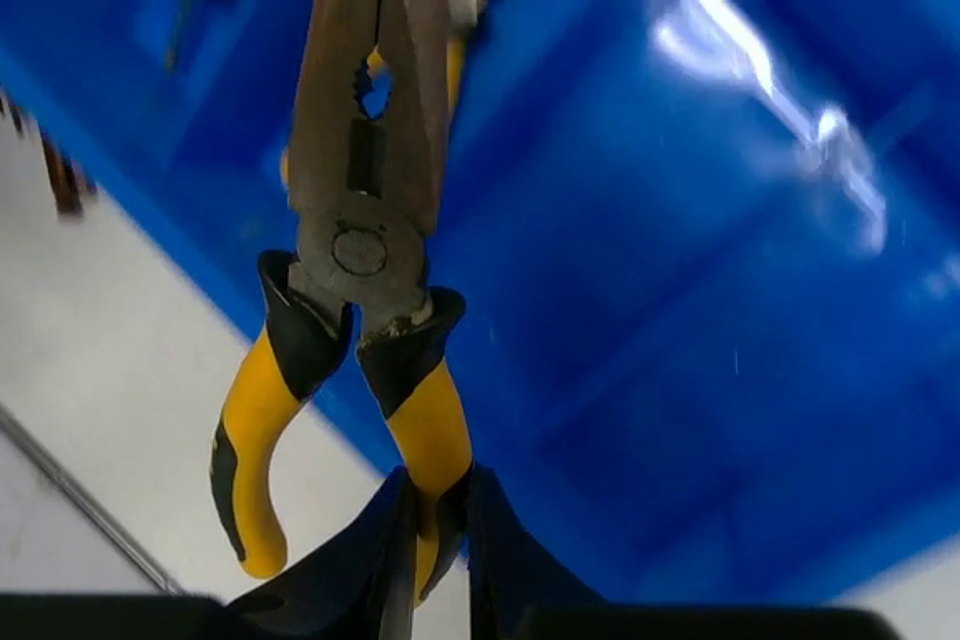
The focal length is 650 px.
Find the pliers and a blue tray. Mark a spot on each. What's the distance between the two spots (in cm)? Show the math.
Pliers: at (364, 182), depth ≈ 9.2 cm
Blue tray: at (718, 240), depth ≈ 23.5 cm
Offset across the image ≈ 10.8 cm
Depth offset = 23.5 - 9.2 = 14.3 cm
Straight-line distance = sqrt(offset across the image^2 + depth offset^2) = sqrt(10.8^2 + 14.3^2) = 17.9 cm
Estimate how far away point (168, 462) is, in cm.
37.2
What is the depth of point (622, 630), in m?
0.033
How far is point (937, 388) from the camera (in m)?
0.226
